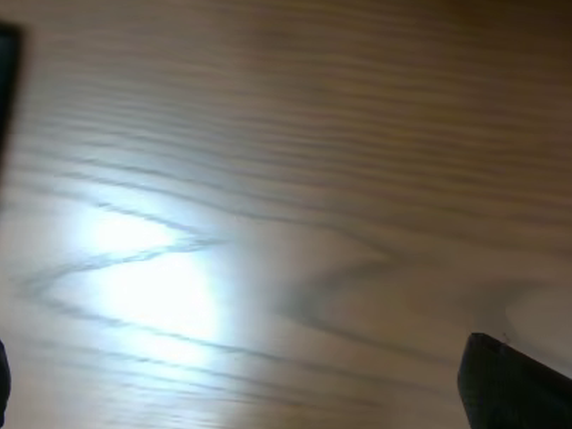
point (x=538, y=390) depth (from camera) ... 7.7 centimeters
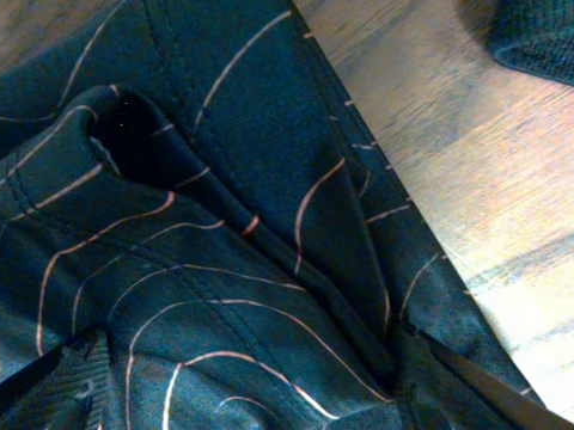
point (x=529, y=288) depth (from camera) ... 10.2 centimeters
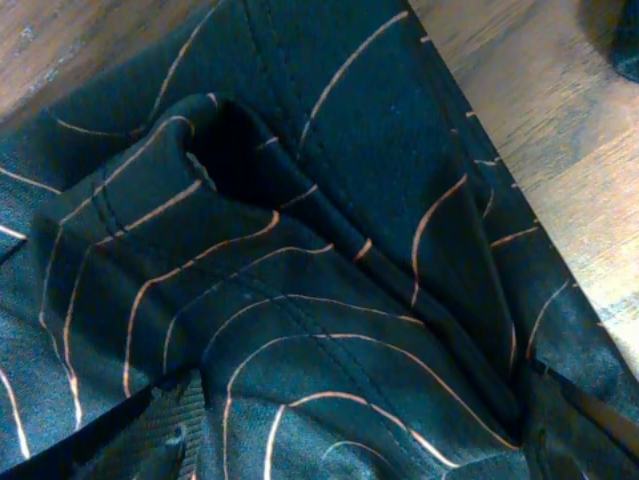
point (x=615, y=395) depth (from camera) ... 9.2 centimeters
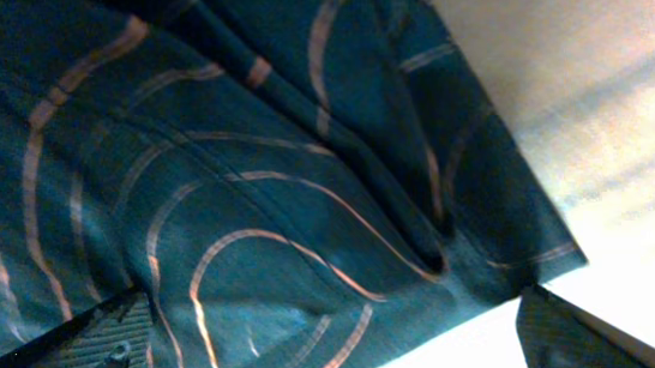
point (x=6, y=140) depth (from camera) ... 8.3 centimeters
